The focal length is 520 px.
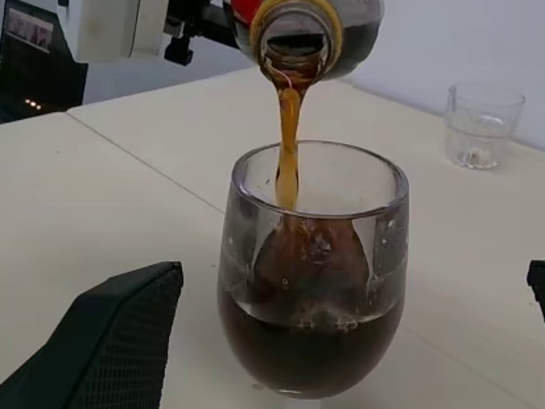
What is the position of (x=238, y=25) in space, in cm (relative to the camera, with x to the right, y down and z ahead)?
(-1.0, -5.2, 15.7)

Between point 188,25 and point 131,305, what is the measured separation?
17.7 cm

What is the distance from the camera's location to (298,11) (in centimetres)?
14.7

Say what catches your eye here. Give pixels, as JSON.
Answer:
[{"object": "short clear tumbler", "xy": [482, 127]}]

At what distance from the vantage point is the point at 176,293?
0.103 metres

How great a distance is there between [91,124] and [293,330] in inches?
22.37

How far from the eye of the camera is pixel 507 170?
1.951 feet

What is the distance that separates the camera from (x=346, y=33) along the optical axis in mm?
159

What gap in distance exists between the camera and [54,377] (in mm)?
63

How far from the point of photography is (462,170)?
0.592m

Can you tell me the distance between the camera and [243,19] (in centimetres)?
15.3

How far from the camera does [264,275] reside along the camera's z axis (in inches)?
6.62

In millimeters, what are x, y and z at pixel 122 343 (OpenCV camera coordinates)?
(-21, 19, 74)

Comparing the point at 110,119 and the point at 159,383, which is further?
the point at 110,119

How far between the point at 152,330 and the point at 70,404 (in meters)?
0.028

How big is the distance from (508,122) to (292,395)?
48.3 centimetres
